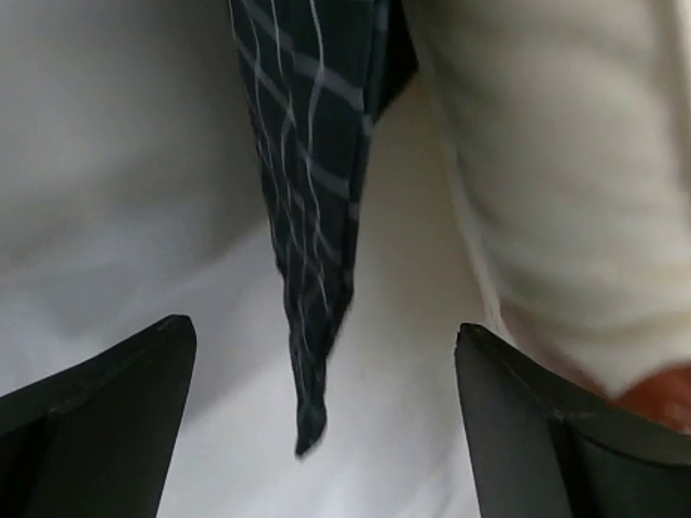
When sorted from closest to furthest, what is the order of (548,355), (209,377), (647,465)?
1. (647,465)
2. (548,355)
3. (209,377)

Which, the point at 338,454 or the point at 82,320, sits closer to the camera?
the point at 82,320

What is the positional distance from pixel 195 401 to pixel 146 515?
103 millimetres

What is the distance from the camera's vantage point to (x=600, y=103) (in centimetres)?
11.8

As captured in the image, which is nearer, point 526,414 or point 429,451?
point 526,414

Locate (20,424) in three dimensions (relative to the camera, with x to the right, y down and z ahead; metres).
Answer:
(-0.044, 0.022, 0.078)

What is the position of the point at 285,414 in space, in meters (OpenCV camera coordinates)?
(-0.026, 0.068, 0.257)

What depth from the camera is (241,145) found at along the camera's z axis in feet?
0.68

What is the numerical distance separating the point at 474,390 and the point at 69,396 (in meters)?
0.08

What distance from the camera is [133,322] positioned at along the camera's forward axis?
7.77 inches

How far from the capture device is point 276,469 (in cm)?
25.7

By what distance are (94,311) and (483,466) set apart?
12.9 cm

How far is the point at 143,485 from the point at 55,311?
8.3 centimetres

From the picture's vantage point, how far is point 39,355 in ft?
0.57

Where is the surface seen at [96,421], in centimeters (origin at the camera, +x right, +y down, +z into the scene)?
(-4.1, 2.7, 9.5)

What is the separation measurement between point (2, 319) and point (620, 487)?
0.17 metres

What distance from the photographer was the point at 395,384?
31.9 cm

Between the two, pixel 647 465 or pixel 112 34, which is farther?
pixel 112 34

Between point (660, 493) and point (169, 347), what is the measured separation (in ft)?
0.34

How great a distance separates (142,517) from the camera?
0.12 meters

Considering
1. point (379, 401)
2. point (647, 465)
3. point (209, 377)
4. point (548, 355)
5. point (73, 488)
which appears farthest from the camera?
point (379, 401)

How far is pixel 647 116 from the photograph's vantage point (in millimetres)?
118

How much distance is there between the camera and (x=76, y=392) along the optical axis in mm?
94
